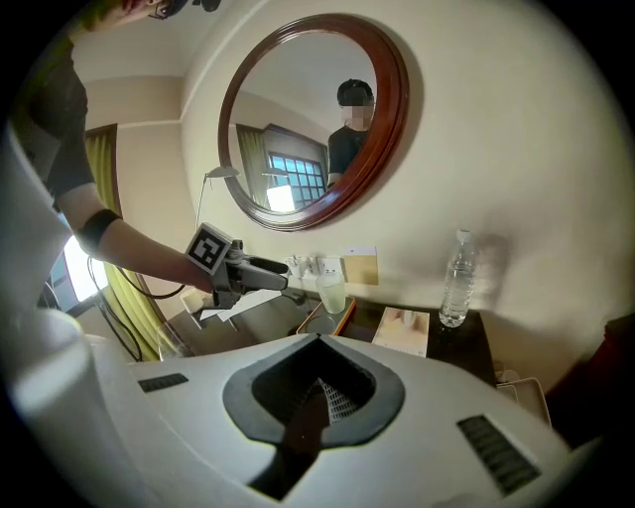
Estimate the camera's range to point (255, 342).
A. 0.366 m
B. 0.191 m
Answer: A.
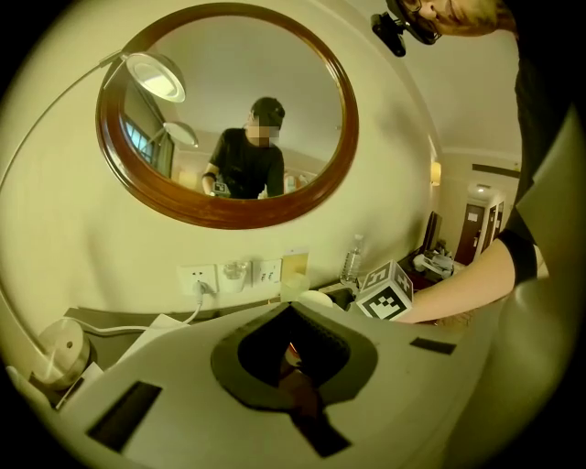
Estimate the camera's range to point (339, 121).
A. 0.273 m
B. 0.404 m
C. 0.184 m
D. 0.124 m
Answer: B.
